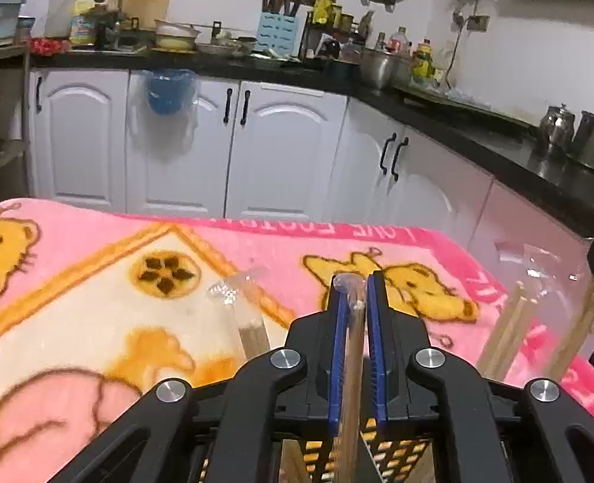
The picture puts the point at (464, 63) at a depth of 1.393 meters.
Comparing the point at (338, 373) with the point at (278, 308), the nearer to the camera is the point at (338, 373).
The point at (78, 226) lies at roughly 0.461 meters from the camera.
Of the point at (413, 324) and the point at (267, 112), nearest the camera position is the point at (413, 324).
